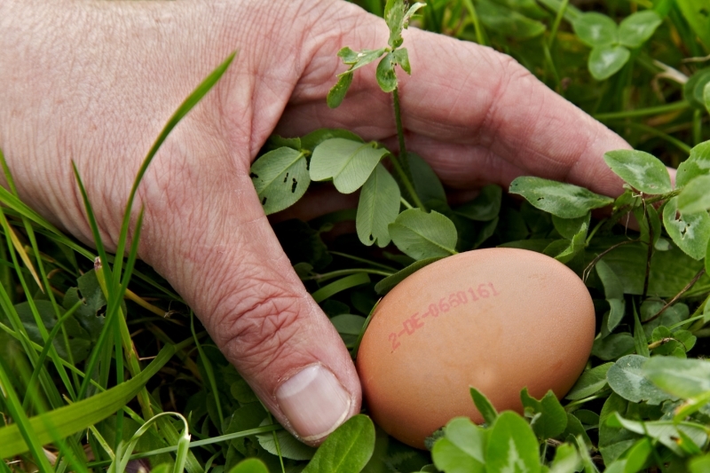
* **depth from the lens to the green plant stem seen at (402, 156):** 27.8 cm.
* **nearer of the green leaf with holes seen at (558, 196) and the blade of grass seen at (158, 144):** The blade of grass.
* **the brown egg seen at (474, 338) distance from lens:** 23.1 cm.
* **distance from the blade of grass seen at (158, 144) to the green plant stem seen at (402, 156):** 8.9 cm.
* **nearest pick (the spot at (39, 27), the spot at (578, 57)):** The spot at (39, 27).
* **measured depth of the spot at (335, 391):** 24.1 cm.
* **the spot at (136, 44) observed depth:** 26.0 cm.
